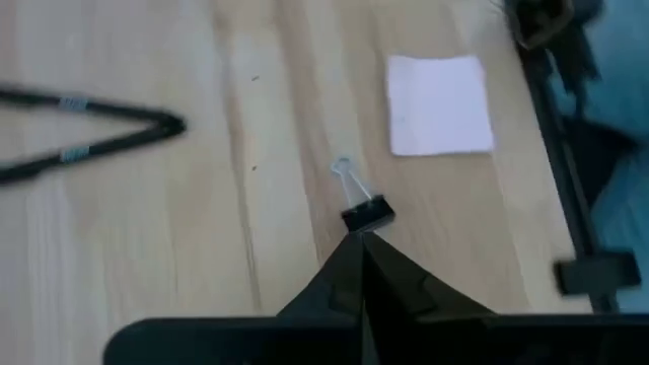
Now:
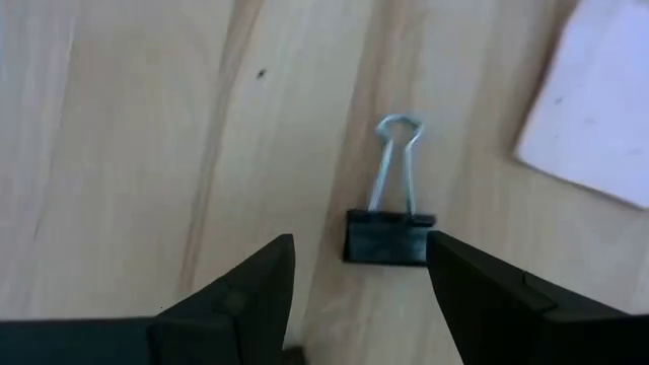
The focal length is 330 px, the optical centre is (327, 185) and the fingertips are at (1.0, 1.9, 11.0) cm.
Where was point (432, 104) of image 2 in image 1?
[344, 146]
